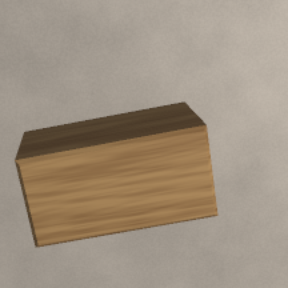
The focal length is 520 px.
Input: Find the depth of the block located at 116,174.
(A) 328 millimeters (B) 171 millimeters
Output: (B) 171 millimeters
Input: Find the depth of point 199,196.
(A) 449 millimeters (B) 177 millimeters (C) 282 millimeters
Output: (B) 177 millimeters
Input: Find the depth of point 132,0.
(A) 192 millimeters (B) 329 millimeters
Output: (A) 192 millimeters
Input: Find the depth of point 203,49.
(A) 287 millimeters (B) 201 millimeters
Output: (B) 201 millimeters
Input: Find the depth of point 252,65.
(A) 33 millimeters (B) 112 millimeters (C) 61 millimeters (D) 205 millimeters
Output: (D) 205 millimeters
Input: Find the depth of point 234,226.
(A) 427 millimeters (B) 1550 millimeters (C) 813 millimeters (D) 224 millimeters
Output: (D) 224 millimeters
